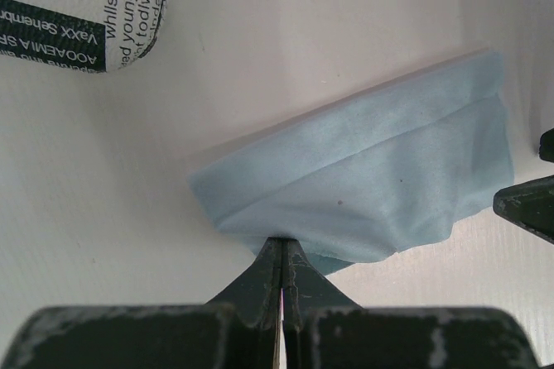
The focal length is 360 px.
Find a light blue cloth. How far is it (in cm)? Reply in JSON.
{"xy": [358, 184], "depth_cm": 15.1}
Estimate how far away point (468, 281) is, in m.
0.173
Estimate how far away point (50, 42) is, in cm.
10.1
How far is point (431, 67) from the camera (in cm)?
14.6
